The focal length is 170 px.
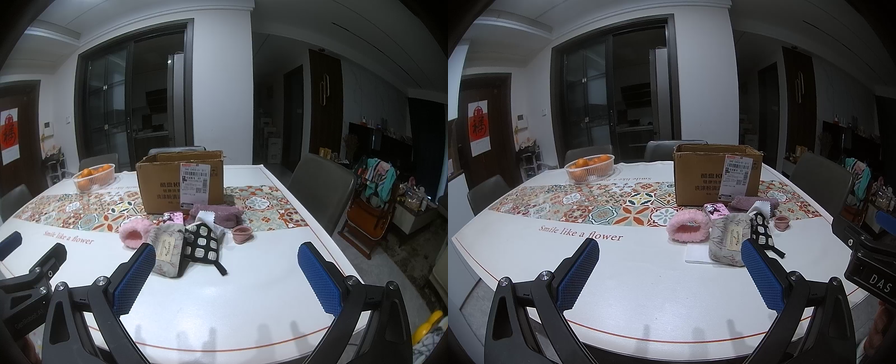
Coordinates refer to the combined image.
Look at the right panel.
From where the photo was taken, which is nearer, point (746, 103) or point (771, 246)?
point (771, 246)

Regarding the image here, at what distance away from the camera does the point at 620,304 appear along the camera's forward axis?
21.2cm

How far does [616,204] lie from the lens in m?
0.511

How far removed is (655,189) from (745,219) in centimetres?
36.0

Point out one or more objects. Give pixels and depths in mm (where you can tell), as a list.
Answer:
- small pink packet (715,210): 397 mm
- grey printed pouch (728,241): 285 mm
- black-and-white patterned pouch (761,232): 302 mm
- pink rubber ring (782,223)
- open cardboard box (717,174): 422 mm
- fluffy pink band (688,229)

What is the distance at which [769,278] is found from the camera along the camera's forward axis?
2.68 inches

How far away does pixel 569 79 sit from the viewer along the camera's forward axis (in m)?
1.523

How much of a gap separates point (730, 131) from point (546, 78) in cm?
230.7

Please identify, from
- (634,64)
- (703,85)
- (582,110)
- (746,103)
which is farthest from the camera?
(746,103)

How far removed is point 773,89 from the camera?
7.553 ft

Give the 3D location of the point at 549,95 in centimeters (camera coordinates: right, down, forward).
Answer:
(-148.9, -117.4, 149.4)

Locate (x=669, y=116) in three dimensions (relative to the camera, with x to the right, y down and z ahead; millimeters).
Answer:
(4, -755, 1657)

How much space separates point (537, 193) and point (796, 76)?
10.937ft

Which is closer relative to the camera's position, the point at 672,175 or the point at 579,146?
the point at 672,175

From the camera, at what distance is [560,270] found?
67 mm

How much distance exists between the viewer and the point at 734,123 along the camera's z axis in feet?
5.023

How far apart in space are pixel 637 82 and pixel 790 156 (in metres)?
3.289

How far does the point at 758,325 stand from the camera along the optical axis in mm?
160
